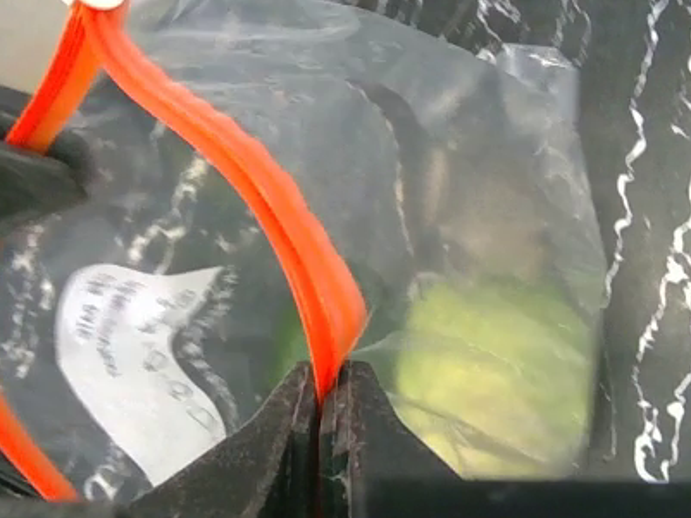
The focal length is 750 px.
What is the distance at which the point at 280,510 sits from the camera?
83 mm

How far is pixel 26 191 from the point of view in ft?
0.68

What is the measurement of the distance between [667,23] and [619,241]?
0.12m

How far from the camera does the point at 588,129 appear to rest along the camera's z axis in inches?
15.80

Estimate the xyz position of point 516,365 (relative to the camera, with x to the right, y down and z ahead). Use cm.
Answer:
(8.5, 5.4, 36.9)

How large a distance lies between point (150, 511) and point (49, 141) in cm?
16.2

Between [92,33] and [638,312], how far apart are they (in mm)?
300

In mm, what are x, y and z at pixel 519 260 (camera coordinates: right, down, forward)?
(91, 1, 388)

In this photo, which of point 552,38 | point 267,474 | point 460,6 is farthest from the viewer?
point 460,6

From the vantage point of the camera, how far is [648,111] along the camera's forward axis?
389 millimetres

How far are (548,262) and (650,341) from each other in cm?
6.4

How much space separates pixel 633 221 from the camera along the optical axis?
384mm

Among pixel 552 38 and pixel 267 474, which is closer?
pixel 267 474

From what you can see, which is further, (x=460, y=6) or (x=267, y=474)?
(x=460, y=6)

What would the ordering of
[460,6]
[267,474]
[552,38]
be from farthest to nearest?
1. [460,6]
2. [552,38]
3. [267,474]

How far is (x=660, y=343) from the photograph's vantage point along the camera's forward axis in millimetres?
368

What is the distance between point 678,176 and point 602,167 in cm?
3.8

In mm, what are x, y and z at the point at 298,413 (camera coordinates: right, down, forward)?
(-7, 25, 118)

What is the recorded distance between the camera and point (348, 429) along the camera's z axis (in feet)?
0.34

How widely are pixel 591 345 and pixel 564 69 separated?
15.2 centimetres

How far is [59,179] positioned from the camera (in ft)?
0.68

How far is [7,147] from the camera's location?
0.20 metres
